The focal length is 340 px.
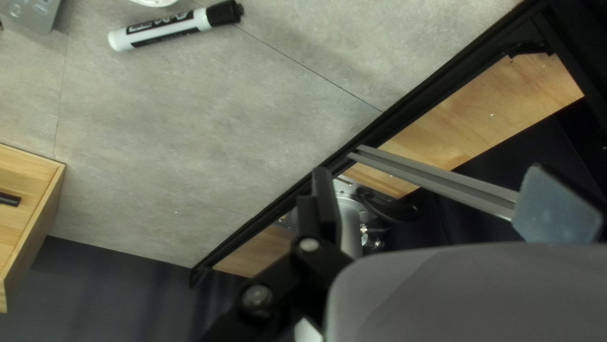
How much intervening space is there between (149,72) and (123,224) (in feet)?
1.307

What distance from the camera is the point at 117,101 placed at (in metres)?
0.375

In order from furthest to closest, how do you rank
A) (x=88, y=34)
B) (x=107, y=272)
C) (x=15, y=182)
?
1. (x=107, y=272)
2. (x=15, y=182)
3. (x=88, y=34)

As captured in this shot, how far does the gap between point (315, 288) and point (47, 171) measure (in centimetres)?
50.2

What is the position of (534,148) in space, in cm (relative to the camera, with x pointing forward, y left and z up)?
(51.6, -35.3, 3.7)

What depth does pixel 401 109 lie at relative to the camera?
0.349 m

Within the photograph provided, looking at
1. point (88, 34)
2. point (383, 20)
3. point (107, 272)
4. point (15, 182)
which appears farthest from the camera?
point (107, 272)

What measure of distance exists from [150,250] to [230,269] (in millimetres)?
184

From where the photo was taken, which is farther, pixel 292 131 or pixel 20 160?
pixel 20 160

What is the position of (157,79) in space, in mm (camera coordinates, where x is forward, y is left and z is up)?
(346, 146, 96)

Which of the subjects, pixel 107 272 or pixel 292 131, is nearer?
pixel 292 131

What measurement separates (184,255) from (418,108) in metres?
0.610

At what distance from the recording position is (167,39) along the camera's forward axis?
28.7 cm

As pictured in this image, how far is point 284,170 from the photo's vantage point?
1.524ft

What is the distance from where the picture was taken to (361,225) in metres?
0.560

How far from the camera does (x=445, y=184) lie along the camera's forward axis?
0.311 m

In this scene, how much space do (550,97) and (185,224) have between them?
56.7 centimetres

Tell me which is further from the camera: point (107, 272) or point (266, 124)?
point (107, 272)

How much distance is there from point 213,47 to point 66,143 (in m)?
0.269

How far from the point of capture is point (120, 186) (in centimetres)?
52.2

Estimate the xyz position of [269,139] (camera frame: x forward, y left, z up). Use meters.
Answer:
(0.414, 0.039, 0.042)

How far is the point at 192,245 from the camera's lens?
0.701 metres

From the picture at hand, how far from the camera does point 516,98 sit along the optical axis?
13.83 inches
